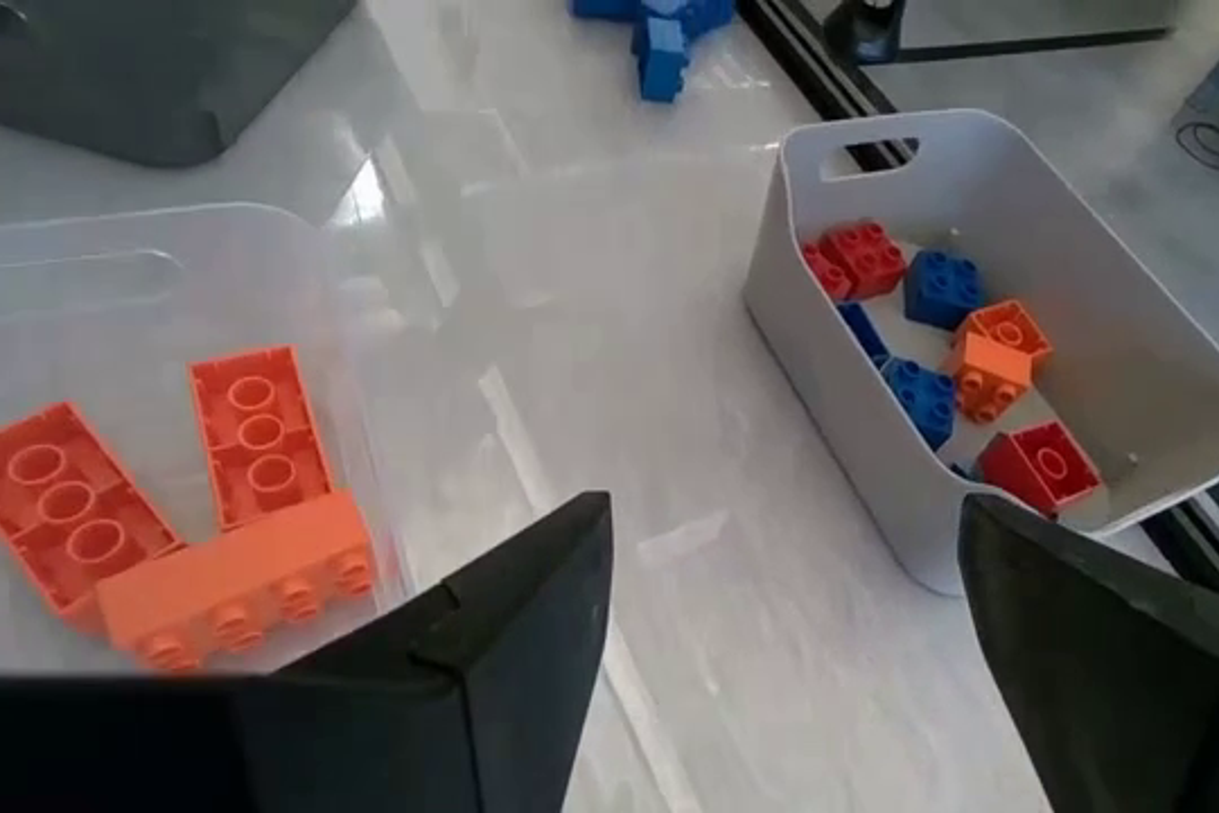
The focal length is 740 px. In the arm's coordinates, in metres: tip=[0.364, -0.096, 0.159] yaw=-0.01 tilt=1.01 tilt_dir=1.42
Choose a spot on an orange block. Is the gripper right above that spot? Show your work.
Orange block: at (199, 601)
Spot straight below the gripper: (638, 754)
Error right in the picture ≈ -0.122 m
Error up in the picture ≈ 0.022 m
Picture right, in the arm's axes = (cos(yaw), sin(yaw)) = (cos(-0.01), sin(-0.01)) = (1.000, -0.010)
Picture up, in the arm's axes = (-sin(yaw), cos(yaw)) = (0.010, 1.000)
Move = error right * picture right + error up * picture up = -0.122 * (1.000, -0.010) + 0.022 * (0.010, 1.000) = (-0.122, 0.023) m
Target = tip + move = (0.364, -0.096) + (-0.122, 0.023) = (0.242, -0.073) m
Distance to move = sqrt((-0.122)^2 + 0.023^2) = 0.124 m
Lined up (within 0.02 m)? 0.124 >= 0.02, so no
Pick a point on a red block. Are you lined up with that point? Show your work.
Red block: at (856, 245)
Spot straight below the gripper: (638, 754)
Error right in the picture ≈ 0.089 m
Error up in the picture ≈ 0.226 m
Picture right, in the arm's axes = (cos(yaw), sin(yaw)) = (cos(-0.01), sin(-0.01)) = (1.000, -0.010)
Picture up, in the arm's axes = (-sin(yaw), cos(yaw)) = (0.010, 1.000)
Move = error right * picture right + error up * picture up = 0.089 * (1.000, -0.010) + 0.226 * (0.010, 1.000) = (0.091, 0.225) m
Target = tip + move = (0.364, -0.096) + (0.091, 0.225) = (0.455, 0.129) m
Distance to move = sqrt(0.091^2 + 0.225^2) = 0.243 m
Lined up (within 0.02 m)? 0.243 >= 0.02, so no
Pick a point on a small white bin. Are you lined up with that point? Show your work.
Small white bin: at (1161, 409)
Spot straight below the gripper: (638, 754)
Error right in the picture ≈ 0.211 m
Error up in the picture ≈ 0.135 m
Picture right, in the arm's axes = (cos(yaw), sin(yaw)) = (cos(-0.01), sin(-0.01)) = (1.000, -0.010)
Picture up, in the arm's axes = (-sin(yaw), cos(yaw)) = (0.010, 1.000)
Move = error right * picture right + error up * picture up = 0.211 * (1.000, -0.010) + 0.135 * (0.010, 1.000) = (0.212, 0.133) m
Target = tip + move = (0.364, -0.096) + (0.212, 0.133) = (0.576, 0.037) m
Distance to move = sqrt(0.212^2 + 0.133^2) = 0.250 m
Lined up (within 0.02 m)? 0.250 >= 0.02, so no
